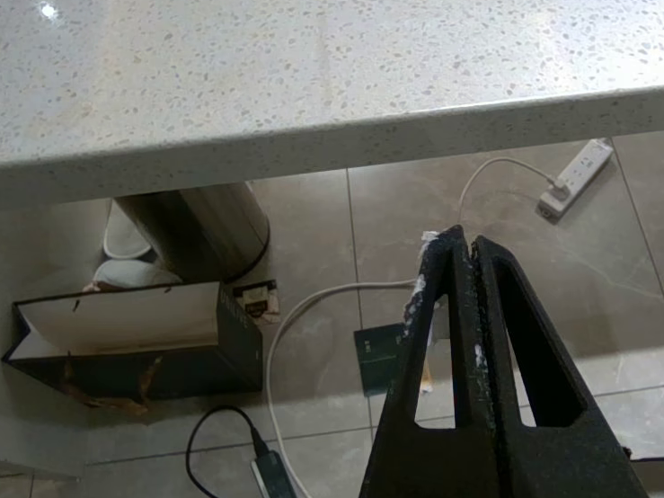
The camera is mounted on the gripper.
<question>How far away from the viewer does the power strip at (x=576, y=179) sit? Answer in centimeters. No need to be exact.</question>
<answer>119</answer>
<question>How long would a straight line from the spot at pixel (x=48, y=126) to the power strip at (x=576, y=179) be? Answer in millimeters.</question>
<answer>1093</answer>
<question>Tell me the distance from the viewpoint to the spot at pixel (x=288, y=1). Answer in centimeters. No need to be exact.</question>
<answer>34</answer>
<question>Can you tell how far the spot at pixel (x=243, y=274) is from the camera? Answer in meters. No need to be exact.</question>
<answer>1.23</answer>
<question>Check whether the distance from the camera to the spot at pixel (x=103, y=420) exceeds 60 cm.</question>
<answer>yes</answer>
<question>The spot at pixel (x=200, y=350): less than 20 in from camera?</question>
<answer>no</answer>
